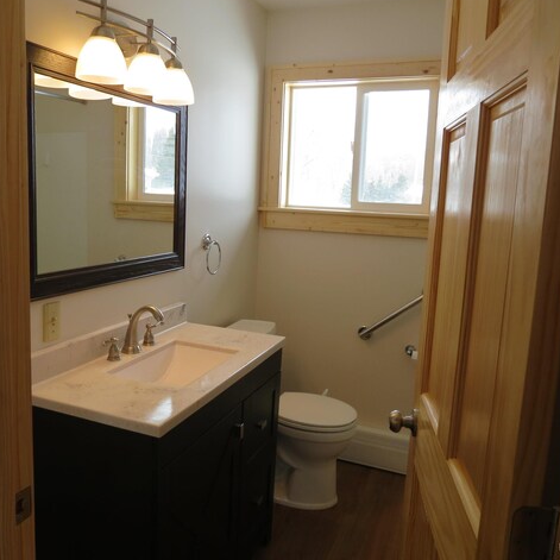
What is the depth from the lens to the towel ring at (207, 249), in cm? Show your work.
Edge pixels: (207, 233), (215, 274)
Real span across the view ~ 20.3 cm
Span in the image = sqrt((215 - 207)**2 + (274 - 233)**2) = 42 px
Focal length ~ 550 px
Depth = focal length * real span / span in the image = 550 * 20.3 / 42 = 265.8 cm
